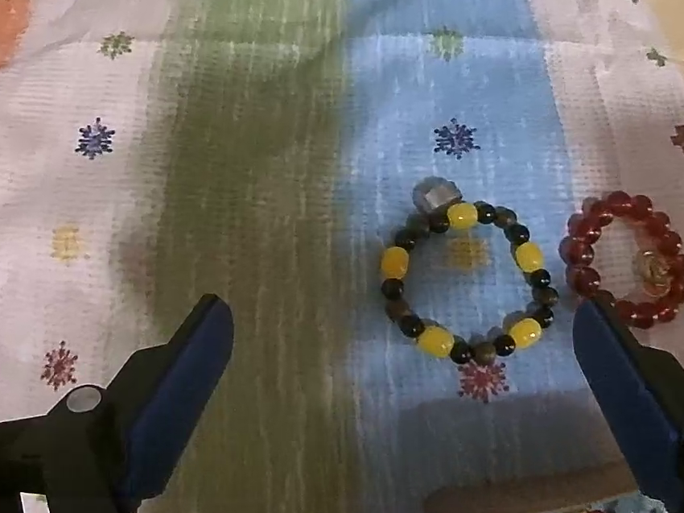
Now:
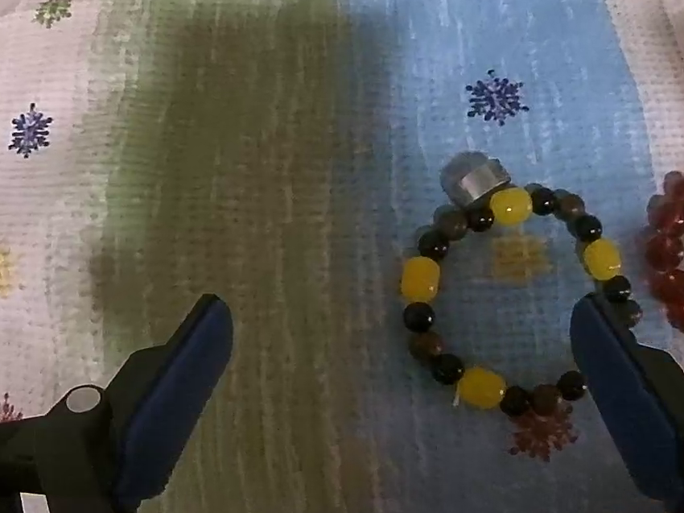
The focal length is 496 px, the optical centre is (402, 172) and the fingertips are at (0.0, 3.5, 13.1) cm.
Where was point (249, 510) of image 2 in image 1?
[262, 425]
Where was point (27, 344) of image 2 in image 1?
[86, 302]
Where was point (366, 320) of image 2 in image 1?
[356, 289]
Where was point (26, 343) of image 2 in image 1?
[85, 301]
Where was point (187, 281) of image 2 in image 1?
[227, 256]
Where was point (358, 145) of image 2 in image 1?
[354, 168]
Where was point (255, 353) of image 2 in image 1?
[274, 308]
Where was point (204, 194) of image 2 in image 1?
[241, 195]
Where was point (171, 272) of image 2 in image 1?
[215, 248]
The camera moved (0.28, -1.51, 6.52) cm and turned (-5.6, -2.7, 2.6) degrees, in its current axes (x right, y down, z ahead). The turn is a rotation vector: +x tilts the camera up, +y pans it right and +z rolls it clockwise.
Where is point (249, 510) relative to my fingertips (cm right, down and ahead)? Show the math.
Match in image 1: (262, 425)
Lens distortion: too large to triangulate
Depth: about 11.8 cm
Right of the camera: about -4.6 cm
Down from the camera: about 10.1 cm
Offset = (right, down, depth) - fingertips = (-4.6, 10.1, 11.8) - (0.0, 3.5, 13.1) = (-4.6, 6.6, -1.3) cm
Would the fingertips close on that exact spot? no
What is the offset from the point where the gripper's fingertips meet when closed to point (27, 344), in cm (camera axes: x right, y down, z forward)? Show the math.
Match in image 1: (86, 302)
Lens distortion: too large to triangulate
Depth: about 12.9 cm
Right of the camera: about -13.1 cm
Down from the camera: about 6.0 cm
Offset = (right, down, depth) - fingertips = (-13.1, 6.0, 12.9) - (0.0, 3.5, 13.1) = (-13.1, 2.5, -0.2) cm
Would the fingertips close on that exact spot? no
